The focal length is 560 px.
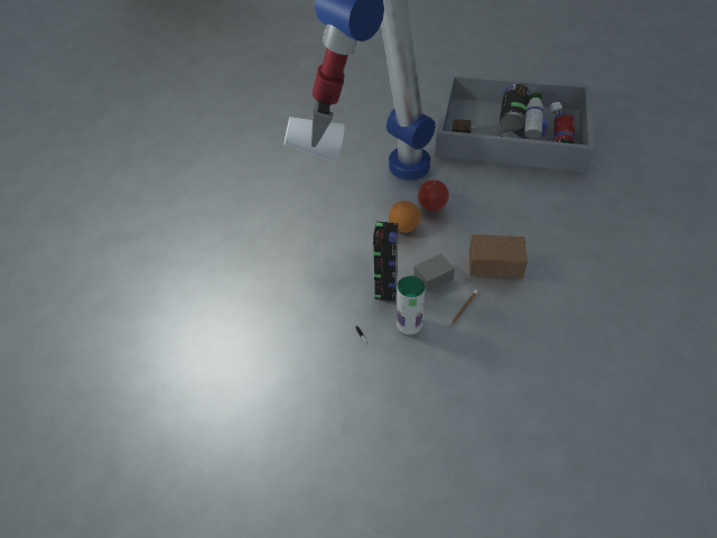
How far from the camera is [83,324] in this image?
47.82 inches

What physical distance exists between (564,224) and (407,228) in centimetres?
38.2

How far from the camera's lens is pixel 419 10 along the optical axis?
213.0cm

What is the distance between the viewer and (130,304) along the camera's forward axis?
4.089 feet

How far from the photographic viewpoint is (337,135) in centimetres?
117.7

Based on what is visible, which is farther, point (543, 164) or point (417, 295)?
point (543, 164)

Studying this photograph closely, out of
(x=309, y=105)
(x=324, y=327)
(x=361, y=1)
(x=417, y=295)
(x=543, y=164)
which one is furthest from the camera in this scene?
(x=309, y=105)

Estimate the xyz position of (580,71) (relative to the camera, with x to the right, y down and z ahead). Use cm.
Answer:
(71.3, -63.4, 180.3)

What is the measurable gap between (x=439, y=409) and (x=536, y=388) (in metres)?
0.191

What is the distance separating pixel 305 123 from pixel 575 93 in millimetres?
887

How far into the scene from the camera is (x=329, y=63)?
1.056m

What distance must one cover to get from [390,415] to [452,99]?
1.063 m

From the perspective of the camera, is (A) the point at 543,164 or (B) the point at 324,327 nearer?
(B) the point at 324,327

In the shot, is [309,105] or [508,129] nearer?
[508,129]

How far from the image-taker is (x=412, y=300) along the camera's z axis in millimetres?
1072

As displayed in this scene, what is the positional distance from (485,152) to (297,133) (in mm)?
575

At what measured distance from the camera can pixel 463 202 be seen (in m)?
1.421

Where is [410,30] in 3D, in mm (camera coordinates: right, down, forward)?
(109, -500, 1181)

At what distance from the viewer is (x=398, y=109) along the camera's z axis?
134.6 centimetres

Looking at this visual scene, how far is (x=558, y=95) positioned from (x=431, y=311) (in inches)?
33.60

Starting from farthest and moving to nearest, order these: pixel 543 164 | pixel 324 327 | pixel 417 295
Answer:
pixel 543 164, pixel 324 327, pixel 417 295

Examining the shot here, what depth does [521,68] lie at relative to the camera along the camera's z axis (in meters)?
1.827

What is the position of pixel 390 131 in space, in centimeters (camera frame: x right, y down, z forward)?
(8.1, -34.9, 142.9)
